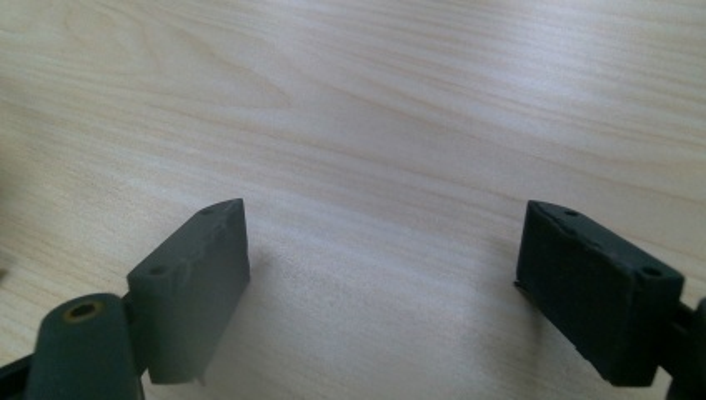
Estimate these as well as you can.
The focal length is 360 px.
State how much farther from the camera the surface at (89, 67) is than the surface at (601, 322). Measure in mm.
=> 81 mm
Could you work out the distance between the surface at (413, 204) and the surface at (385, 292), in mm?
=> 31 mm
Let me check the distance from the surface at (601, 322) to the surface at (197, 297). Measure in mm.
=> 76 mm
